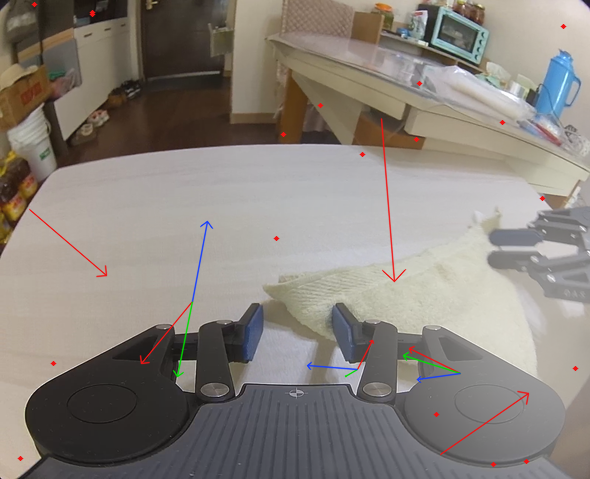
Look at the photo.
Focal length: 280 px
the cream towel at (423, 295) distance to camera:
184 mm
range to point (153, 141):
1537 mm
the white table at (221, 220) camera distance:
225 mm
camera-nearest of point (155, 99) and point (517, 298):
point (517, 298)
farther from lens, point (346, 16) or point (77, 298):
point (346, 16)
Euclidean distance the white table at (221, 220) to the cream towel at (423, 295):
171 mm
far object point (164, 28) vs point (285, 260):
point (164, 28)
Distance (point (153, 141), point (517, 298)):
1896 mm
